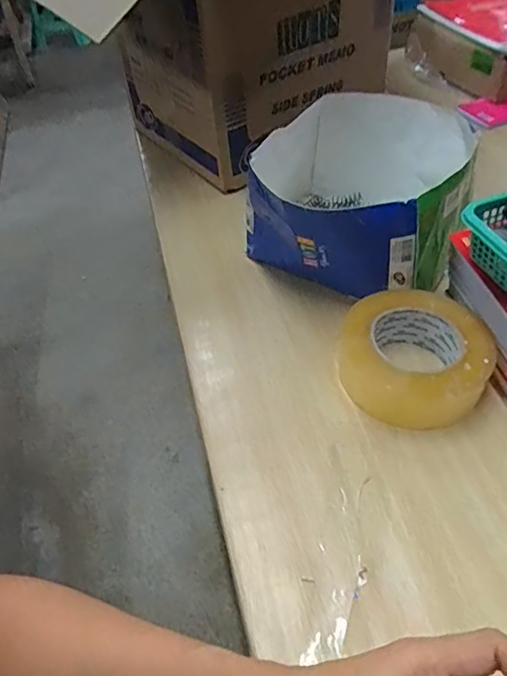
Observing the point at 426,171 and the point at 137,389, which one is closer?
the point at 426,171

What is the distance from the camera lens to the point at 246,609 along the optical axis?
37.4 cm

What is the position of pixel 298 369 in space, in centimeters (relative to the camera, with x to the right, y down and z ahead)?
(4.6, 3.2, 52.6)

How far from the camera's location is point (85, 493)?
1499 mm

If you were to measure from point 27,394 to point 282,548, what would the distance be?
5.176ft

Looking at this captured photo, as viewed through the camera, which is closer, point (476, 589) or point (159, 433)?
point (476, 589)

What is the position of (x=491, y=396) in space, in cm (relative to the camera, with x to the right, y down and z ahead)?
(21.6, 5.3, 47.3)

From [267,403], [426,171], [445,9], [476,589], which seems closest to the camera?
[476,589]

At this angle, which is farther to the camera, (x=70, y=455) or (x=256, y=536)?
(x=70, y=455)

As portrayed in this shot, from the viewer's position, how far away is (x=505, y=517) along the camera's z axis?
0.411 metres

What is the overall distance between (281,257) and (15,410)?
1435 millimetres

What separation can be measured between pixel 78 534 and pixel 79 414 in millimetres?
414

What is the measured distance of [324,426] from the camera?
1.570 feet

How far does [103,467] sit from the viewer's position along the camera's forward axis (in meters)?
1.554

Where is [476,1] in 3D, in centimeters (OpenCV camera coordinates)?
(45.0, -68.0, 105.2)

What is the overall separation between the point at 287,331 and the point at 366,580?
26.4 centimetres

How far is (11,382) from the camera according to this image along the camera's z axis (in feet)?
5.979

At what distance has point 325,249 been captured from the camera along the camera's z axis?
0.524 m

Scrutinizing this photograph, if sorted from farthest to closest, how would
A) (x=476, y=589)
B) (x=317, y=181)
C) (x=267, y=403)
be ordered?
(x=317, y=181) > (x=267, y=403) > (x=476, y=589)

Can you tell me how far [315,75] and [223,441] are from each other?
0.564 meters

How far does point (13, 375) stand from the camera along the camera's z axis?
6.070ft

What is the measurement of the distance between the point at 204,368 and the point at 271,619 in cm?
24.1

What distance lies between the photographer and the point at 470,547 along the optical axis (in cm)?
39.7
